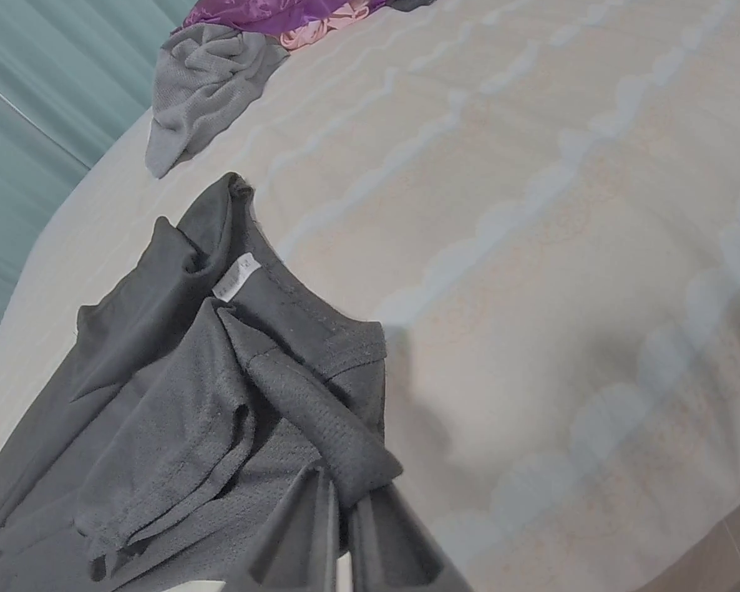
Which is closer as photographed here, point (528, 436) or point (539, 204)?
point (528, 436)

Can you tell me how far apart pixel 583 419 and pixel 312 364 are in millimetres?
92

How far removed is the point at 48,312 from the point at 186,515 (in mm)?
495

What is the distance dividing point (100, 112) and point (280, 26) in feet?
4.59

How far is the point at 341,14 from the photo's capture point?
0.35m

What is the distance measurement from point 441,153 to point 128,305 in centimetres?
24.1

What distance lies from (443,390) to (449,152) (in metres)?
0.12

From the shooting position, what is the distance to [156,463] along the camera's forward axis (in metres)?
0.12

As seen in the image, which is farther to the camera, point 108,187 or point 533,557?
point 108,187

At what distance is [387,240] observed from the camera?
0.15 m

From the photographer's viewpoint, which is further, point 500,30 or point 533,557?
point 500,30

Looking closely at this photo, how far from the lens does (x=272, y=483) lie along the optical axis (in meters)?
0.10

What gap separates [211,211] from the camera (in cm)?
19.9

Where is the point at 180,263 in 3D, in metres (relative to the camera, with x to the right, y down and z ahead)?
(-0.114, -0.020, 0.175)

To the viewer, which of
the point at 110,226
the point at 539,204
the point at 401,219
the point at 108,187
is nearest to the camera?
the point at 539,204

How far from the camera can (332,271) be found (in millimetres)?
153

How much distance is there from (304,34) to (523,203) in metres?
0.42

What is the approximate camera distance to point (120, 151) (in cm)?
70.3

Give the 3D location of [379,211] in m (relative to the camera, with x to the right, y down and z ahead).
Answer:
(0.005, -0.042, 0.159)

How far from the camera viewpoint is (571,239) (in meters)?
0.11

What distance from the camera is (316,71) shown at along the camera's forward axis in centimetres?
29.7

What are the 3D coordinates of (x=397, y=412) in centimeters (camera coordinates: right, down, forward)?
(1.0, 4.0, 10.9)

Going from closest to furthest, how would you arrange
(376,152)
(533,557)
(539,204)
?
(533,557) < (539,204) < (376,152)
